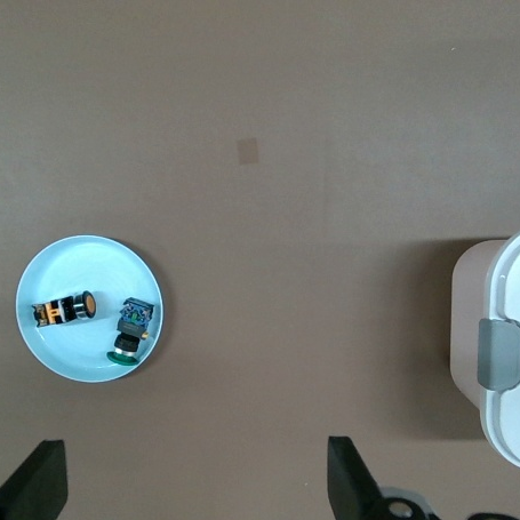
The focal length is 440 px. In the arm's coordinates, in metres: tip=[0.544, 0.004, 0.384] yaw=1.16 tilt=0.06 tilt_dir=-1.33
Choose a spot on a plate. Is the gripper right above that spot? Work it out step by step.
Plate: pixel (98, 265)
Spot straight below the gripper: (235, 289)
Gap right in the picture ≈ -0.171 m
Gap up in the picture ≈ 0.032 m
Picture right, in the arm's axes = (cos(yaw), sin(yaw)) = (cos(1.16), sin(1.16)) = (0.399, 0.917)
Picture up, in the arm's axes = (-sin(yaw), cos(yaw)) = (-0.917, 0.399)
Move = gap right × picture right + gap up × picture up = -0.171 × (0.399, 0.917) + 0.032 × (-0.917, 0.399) = (-0.098, -0.144) m
Goal = tip + move = (0.544, 0.004) + (-0.098, -0.144) = (0.446, -0.140) m
Length of the move = √((-0.098)² + (-0.144)²) = 0.174 m
Lined up (within 0.02 m)? 0.174 ≥ 0.02, so no
